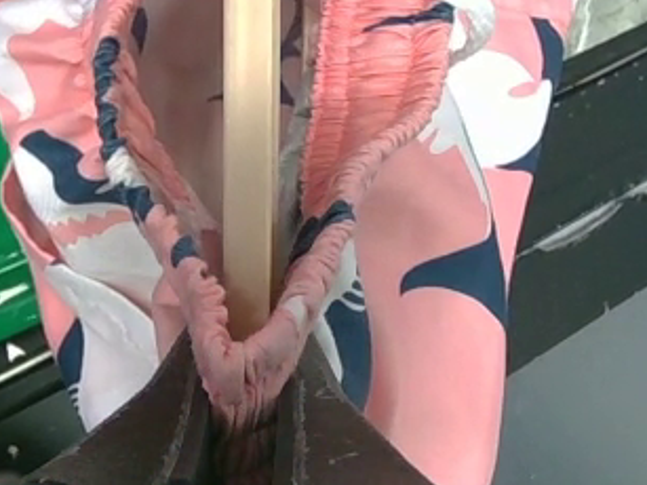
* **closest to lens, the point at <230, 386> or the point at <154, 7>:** The point at <230, 386>
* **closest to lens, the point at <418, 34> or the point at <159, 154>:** The point at <159, 154>
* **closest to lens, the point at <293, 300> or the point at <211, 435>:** The point at <211, 435>
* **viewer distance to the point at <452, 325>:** 20.4 cm
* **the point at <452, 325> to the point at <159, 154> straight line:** 9.6 cm
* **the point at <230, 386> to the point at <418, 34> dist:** 8.5 cm
